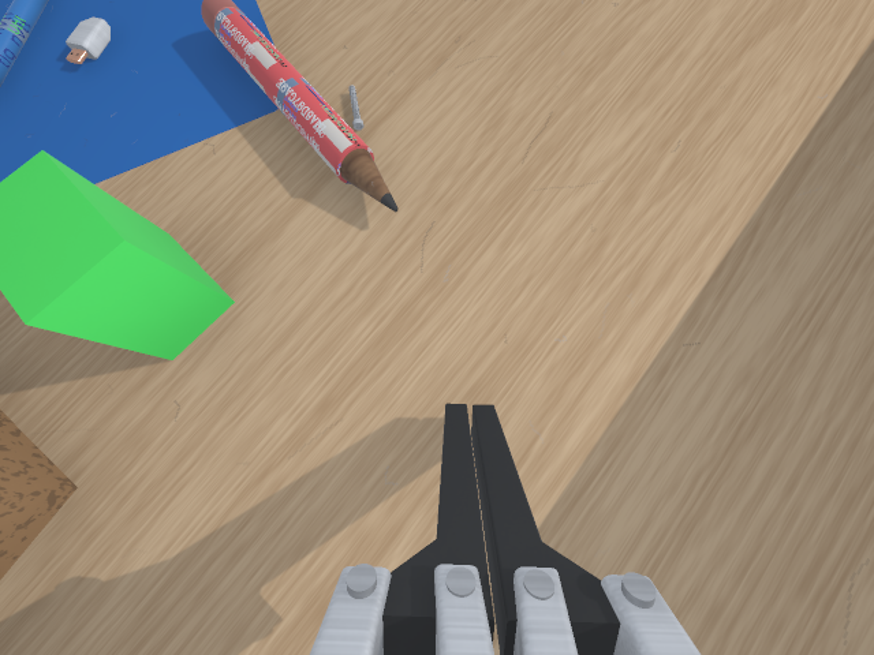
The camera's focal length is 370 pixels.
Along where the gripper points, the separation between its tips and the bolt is 7.7 cm.
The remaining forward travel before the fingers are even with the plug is 10.8 cm.
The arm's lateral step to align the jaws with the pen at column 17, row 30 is 23.1 cm to the left.
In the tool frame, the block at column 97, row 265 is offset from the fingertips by 10.0 cm to the left, 5.0 cm up and 0.8 cm back.
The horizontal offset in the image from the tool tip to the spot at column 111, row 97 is 17.2 cm to the left.
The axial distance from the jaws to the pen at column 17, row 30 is 11.8 cm.
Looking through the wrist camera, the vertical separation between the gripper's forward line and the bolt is 10.8 cm up.
